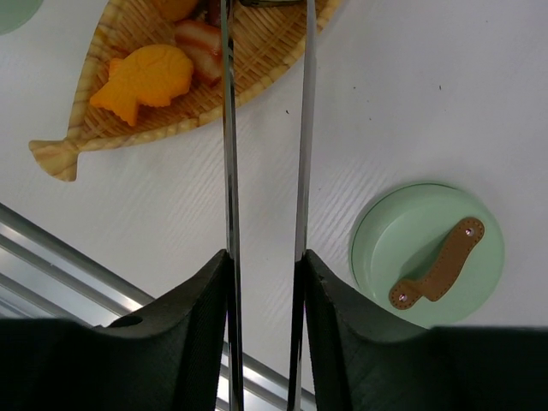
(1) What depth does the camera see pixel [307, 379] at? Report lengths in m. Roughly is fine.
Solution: 0.29 meters
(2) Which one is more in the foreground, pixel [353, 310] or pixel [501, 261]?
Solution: pixel [353, 310]
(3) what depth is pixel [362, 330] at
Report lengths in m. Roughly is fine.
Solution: 0.07 meters
